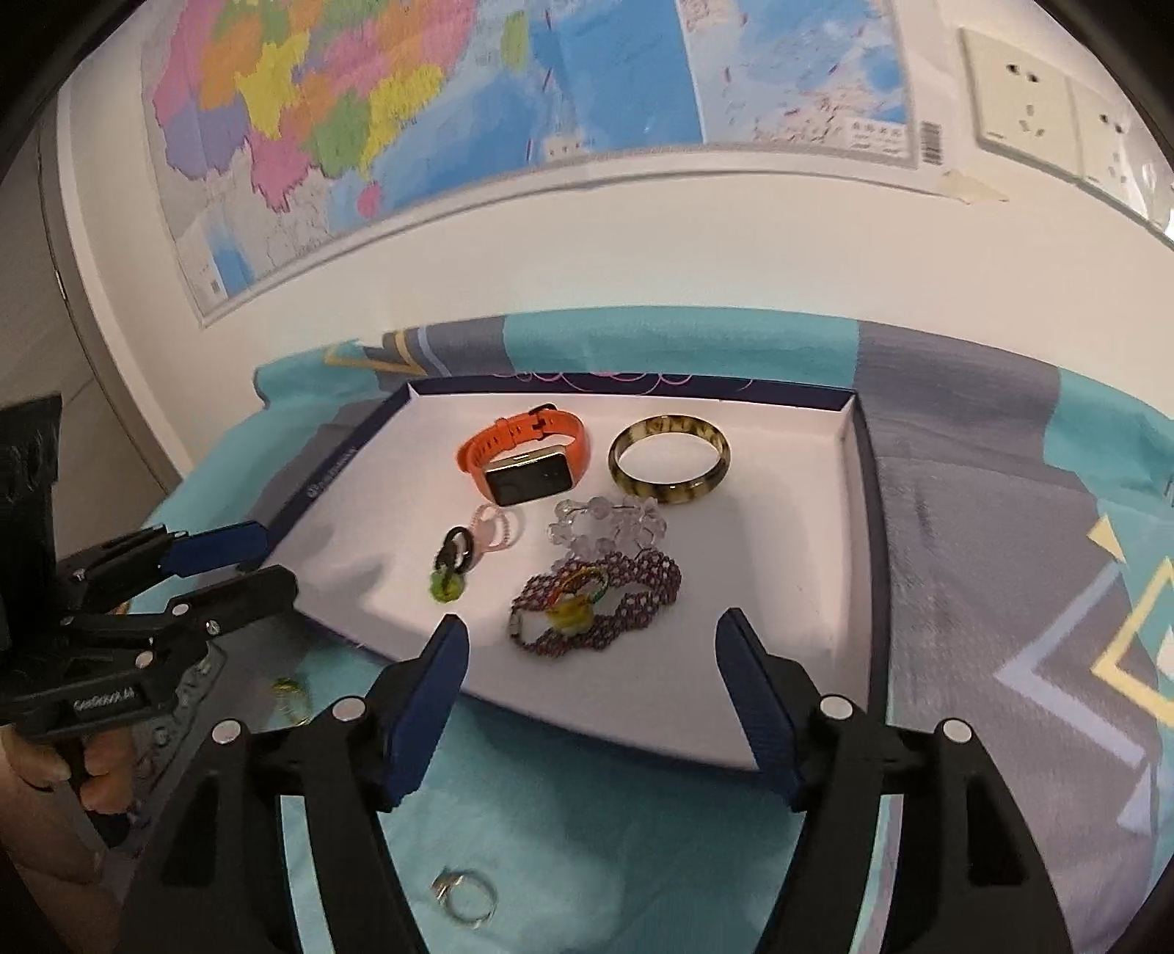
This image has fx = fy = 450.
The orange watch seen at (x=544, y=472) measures six centimetres across.
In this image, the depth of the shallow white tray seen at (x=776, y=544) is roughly eighteen centimetres.
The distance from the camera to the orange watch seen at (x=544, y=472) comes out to twenty-two centimetres.
